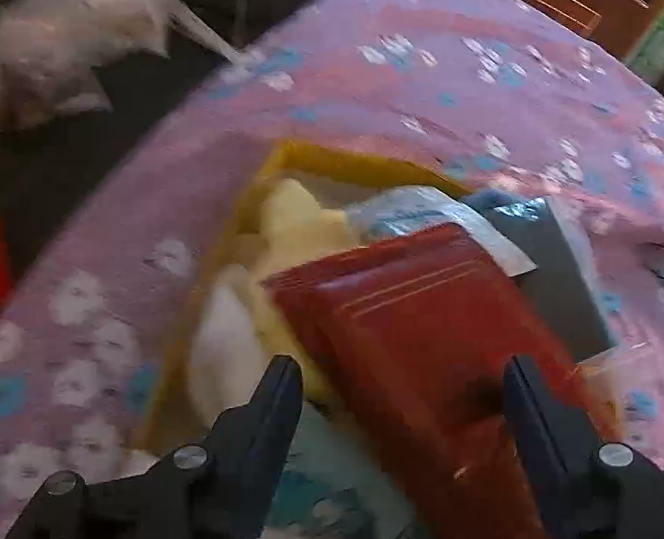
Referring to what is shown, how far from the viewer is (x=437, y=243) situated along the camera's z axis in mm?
146

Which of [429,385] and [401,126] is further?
[401,126]

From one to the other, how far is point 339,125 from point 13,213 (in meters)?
0.512

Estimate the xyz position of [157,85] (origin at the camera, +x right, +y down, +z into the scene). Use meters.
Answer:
(-0.320, -0.318, 0.743)

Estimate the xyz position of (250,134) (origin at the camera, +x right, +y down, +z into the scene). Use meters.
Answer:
(-0.050, -0.079, 0.266)

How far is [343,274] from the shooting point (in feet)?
0.428

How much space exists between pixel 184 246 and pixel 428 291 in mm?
129

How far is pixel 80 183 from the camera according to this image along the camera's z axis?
0.597 metres

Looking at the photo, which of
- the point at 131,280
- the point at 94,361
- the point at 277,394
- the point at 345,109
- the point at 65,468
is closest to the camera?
the point at 277,394

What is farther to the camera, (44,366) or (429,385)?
(44,366)

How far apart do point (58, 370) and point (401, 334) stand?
0.465 ft

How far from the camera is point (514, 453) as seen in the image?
0.340 ft

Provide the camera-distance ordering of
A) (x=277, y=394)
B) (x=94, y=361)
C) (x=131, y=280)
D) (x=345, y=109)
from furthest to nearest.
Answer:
1. (x=345, y=109)
2. (x=131, y=280)
3. (x=94, y=361)
4. (x=277, y=394)

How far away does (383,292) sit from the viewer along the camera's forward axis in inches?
5.05

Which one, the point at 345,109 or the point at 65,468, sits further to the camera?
the point at 345,109

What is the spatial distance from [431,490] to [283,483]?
0.129 feet

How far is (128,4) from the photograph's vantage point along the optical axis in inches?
27.94

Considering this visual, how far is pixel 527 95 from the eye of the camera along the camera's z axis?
0.429m

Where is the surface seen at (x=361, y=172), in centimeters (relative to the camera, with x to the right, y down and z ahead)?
(1.5, -5.1, 24.2)

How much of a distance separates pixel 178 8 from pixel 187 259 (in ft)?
2.936

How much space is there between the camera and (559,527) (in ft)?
0.217

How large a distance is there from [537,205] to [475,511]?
13.7 centimetres

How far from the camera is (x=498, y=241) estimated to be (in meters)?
0.175
